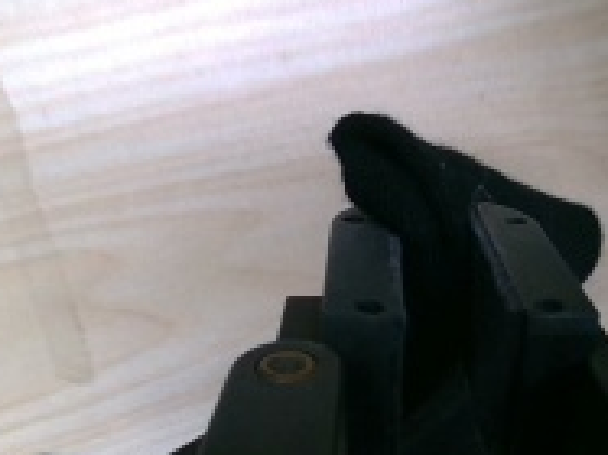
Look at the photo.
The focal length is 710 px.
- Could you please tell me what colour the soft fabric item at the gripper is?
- The soft fabric item is black.
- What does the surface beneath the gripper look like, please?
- It is a pale surface with a wood-grain look.
- I'd like to know the distance between the black sock at pixel (456, 206) and point (261, 248). Measure in m. Reply in plain English.
- Best guess: 0.083 metres.
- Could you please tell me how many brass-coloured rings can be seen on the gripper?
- Just one.
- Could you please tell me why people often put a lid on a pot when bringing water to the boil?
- A lid keeps the heat in, so the water boils sooner.
